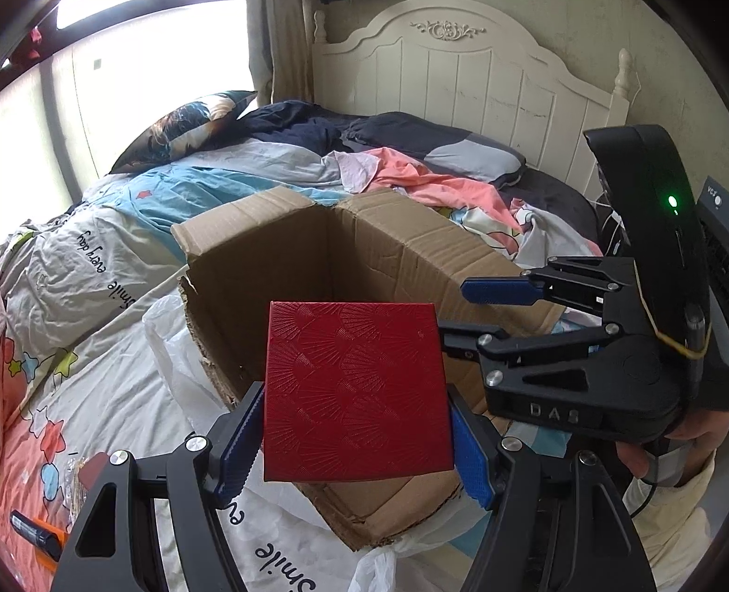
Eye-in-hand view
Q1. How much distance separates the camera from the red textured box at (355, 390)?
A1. about 0.094 m

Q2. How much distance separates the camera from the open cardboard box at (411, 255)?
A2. about 0.235 m

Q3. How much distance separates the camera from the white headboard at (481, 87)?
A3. about 0.834 m

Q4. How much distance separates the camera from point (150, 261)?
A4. about 0.415 m

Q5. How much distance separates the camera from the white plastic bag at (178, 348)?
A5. about 0.265 m

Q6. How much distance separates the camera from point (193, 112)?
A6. about 0.513 m

